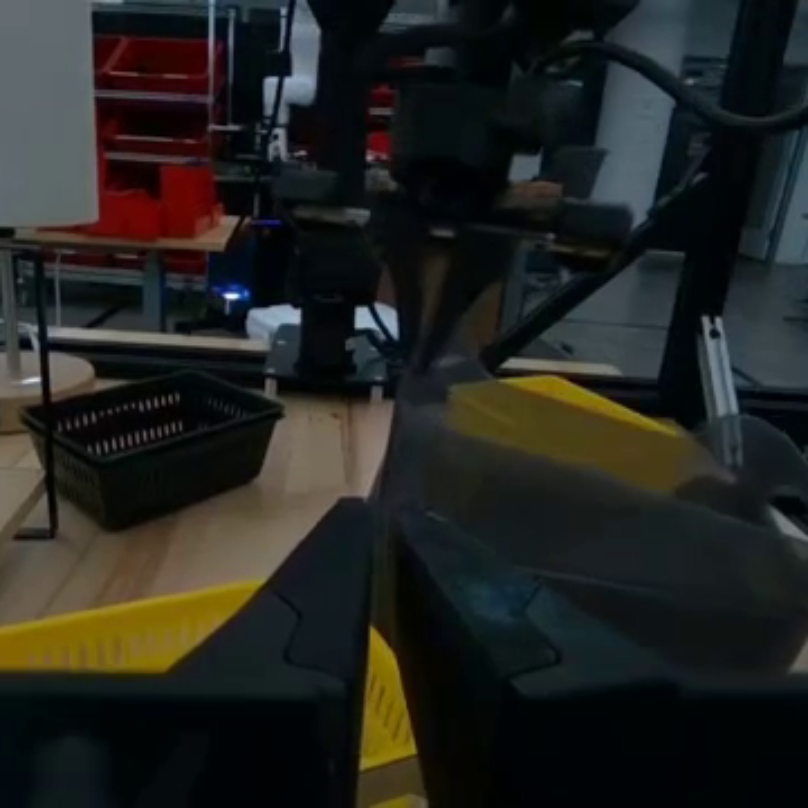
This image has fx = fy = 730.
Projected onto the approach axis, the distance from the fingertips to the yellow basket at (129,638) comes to 16 cm.
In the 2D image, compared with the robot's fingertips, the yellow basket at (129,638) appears lower.
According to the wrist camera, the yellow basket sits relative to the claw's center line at 14 cm down.
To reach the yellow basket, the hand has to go left.
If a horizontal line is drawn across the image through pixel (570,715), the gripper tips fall above it.
